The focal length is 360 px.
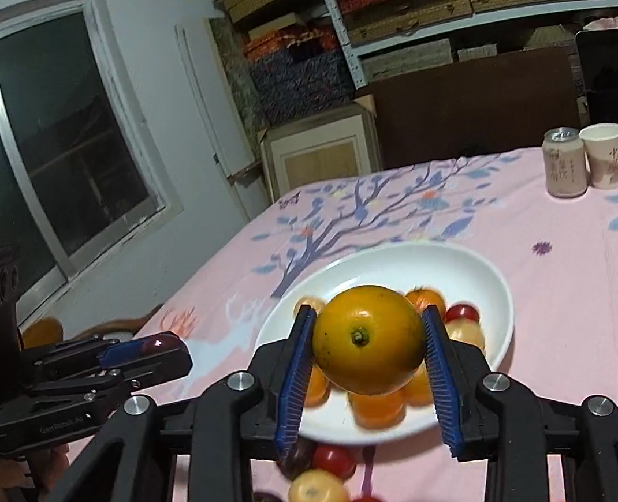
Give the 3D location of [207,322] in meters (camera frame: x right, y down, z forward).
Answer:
(-0.149, 0.104, 0.496)

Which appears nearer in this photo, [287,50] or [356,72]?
[356,72]

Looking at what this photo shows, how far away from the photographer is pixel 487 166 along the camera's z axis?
1.881ft

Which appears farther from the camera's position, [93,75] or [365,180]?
[93,75]

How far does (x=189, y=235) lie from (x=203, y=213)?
0.13m

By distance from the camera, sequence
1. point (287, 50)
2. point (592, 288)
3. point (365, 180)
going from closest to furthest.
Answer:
point (592, 288) < point (365, 180) < point (287, 50)

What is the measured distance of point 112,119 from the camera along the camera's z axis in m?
1.33

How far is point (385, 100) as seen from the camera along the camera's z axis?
1.35 metres

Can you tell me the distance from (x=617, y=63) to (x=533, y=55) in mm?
325

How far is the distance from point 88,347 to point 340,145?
142.9 centimetres

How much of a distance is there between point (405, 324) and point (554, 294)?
28.1 cm

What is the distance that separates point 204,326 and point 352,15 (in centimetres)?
133.5

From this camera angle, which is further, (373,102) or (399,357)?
(373,102)

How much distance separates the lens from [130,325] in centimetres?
81.9

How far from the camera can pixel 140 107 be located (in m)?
1.34

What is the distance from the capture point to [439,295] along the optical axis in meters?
0.31

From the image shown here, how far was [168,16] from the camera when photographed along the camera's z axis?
1.35m

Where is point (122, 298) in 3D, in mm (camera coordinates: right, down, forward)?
(-775, 201, 1313)

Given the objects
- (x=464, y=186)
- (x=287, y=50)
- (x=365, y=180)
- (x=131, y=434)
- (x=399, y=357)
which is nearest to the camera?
(x=131, y=434)

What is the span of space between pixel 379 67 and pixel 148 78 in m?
1.03

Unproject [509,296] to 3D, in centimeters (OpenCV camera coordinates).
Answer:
(17.1, 4.3, 27.1)

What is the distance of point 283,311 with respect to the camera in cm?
40.9

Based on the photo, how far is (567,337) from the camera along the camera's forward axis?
0.24 meters
